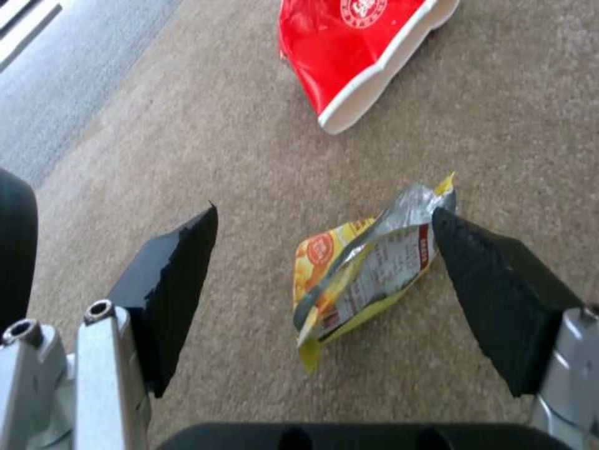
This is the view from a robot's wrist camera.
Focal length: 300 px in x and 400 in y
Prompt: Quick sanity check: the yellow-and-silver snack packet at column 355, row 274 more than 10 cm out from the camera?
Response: yes

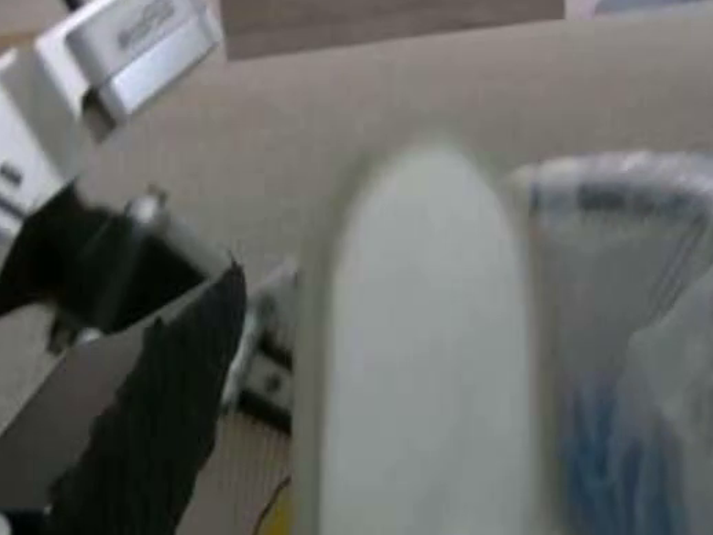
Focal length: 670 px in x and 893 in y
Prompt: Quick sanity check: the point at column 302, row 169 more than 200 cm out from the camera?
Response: no

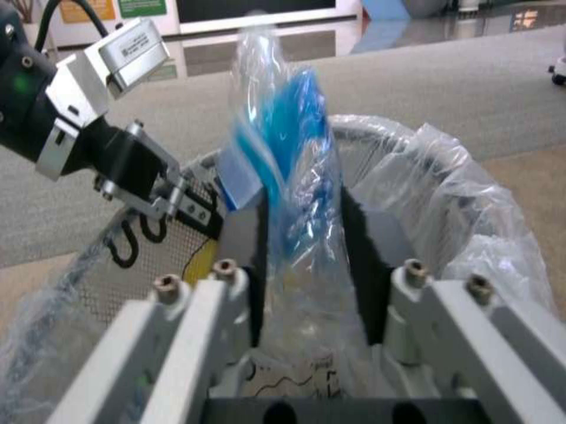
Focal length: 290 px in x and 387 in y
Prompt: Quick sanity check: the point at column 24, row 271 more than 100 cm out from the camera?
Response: no

